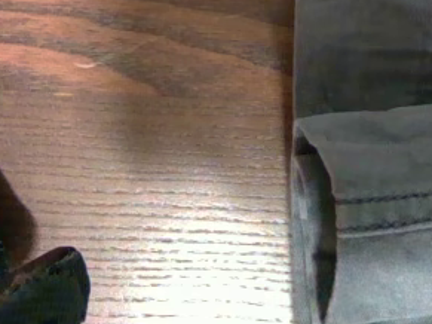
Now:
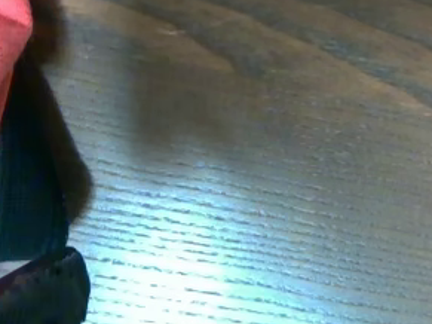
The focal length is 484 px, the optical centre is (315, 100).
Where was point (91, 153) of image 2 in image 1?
[29, 195]
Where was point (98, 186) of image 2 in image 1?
[42, 226]
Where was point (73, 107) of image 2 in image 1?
[5, 153]
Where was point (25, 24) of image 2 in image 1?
out of view
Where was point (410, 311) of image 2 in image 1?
hidden
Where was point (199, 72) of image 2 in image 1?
[122, 99]
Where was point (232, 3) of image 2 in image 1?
[144, 27]
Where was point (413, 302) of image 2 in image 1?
hidden
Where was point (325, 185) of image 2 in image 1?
[267, 192]
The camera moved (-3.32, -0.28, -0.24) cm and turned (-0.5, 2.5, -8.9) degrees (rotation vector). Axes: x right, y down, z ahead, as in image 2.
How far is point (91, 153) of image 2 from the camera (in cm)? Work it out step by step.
Same point in image 1: (29, 195)
Lens distortion: small
Corrected for the turn = (29, 195) rotated by (0.5, -2.5, 8.9) degrees = (-11, 145)
Parallax in x = -11 - 91 = -102 px
Pixels from centre = -11 - 315 = -326 px
Depth = (focal length · move right - pixels from centre · move ahead) / parallax = (484 · (-3.32) - (-326) · (-0.24)) / (-102) = (-1606.88 - 78.24) / (-102) = -1685.12 / (-102) = 16.5 cm
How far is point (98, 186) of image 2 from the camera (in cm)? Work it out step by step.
Same point in image 1: (42, 226)
Lens distortion: small
Corrected for the turn = (42, 226) rotated by (0.5, -2.5, 8.9) degrees = (-2, 178)
Parallax in x = -2 - 98 = -100 px
Pixels from centre = -2 - 315 = -317 px
Depth = (focal length · move right - pixels from centre · move ahead) / parallax = (484 · (-3.32) - (-317) · (-0.24)) / (-100) = (-1606.88 - 76.08) / (-100) = -1682.96 / (-100) = 16.8 cm
